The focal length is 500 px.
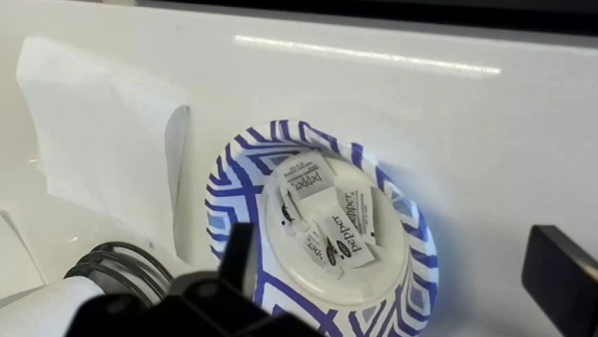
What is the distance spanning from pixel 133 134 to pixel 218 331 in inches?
12.62

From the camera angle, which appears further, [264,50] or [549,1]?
[264,50]

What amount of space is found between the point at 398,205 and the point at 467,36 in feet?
0.283

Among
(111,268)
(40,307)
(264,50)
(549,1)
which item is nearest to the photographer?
(549,1)

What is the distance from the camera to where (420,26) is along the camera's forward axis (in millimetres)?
260

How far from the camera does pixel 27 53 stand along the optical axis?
0.442 metres

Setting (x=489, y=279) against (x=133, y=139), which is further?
(x=133, y=139)

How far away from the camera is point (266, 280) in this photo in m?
0.331

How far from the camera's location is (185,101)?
35.5 centimetres

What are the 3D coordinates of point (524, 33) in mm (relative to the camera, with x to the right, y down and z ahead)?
(103, -62, 234)

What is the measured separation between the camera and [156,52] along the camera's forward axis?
357 mm

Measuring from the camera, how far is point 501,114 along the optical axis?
9.46 inches

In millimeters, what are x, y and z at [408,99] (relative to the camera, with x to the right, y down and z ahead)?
(57, -36, 264)

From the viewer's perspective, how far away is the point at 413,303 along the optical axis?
253 mm

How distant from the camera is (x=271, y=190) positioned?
0.321 metres

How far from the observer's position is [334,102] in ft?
0.948

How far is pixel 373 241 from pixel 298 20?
0.134 meters

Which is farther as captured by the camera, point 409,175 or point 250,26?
point 250,26

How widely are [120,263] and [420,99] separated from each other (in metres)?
0.294

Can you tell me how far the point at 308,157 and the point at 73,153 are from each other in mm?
261

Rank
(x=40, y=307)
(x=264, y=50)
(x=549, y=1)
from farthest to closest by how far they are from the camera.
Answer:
1. (x=40, y=307)
2. (x=264, y=50)
3. (x=549, y=1)

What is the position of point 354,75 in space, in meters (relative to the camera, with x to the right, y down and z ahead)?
(0.030, -0.051, 0.277)

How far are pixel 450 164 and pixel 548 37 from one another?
0.073 meters
